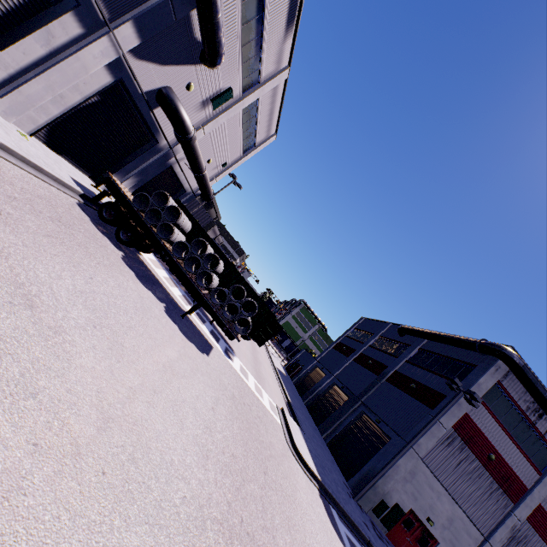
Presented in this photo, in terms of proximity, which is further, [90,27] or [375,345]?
[375,345]

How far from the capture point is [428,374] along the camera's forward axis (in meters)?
22.9

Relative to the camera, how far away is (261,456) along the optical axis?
926cm

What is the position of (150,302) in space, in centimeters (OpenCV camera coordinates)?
(-471, 113, 1049)

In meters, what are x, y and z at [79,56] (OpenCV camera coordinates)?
(-6.88, -7.70, 9.72)

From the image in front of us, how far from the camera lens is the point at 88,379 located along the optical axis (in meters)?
4.70

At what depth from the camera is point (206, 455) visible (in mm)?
6262

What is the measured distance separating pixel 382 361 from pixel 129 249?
26712 mm

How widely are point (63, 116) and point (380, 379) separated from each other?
29673 mm

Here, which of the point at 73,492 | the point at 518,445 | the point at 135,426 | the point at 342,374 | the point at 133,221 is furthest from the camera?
the point at 342,374

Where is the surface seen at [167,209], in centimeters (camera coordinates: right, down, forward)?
(-506, -305, 1311)

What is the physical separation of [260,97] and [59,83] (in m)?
13.5

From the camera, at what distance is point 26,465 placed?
2.97 m

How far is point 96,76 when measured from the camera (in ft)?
35.7

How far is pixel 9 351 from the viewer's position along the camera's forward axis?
3.77 metres

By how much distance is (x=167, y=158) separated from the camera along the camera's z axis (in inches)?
715

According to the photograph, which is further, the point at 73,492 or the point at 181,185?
the point at 181,185

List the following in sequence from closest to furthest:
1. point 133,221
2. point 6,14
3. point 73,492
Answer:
point 73,492 → point 6,14 → point 133,221

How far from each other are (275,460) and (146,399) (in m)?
6.79

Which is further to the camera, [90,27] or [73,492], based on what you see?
[90,27]

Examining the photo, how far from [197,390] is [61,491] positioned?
548cm

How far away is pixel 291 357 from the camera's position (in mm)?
79000

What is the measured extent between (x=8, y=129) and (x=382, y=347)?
34.3 meters
